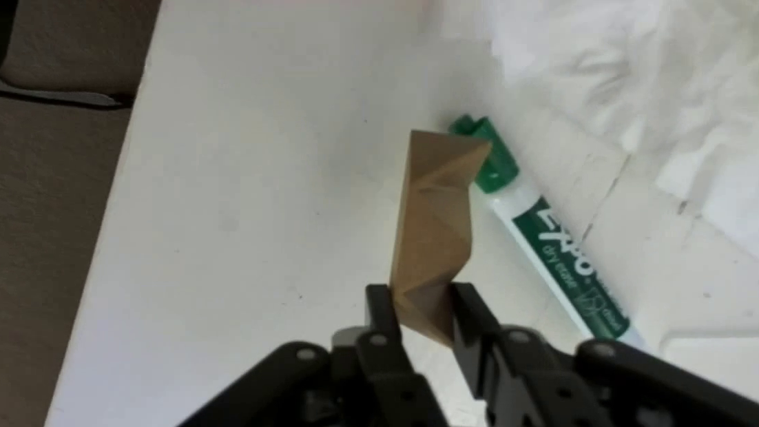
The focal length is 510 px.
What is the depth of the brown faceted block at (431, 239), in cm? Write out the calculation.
True span ≈ 6.2 cm
Endpoints: (415, 331), (451, 135)
Span in pixels = sqrt((451 - 415)^2 + (331 - 135)^2) = 199 px
Distance = focal length * true span / span in pixels = 510 * 6.2 / 199 = 15.9 cm
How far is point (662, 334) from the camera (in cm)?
21.4
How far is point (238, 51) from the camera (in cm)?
18.4
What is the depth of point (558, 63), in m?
0.178
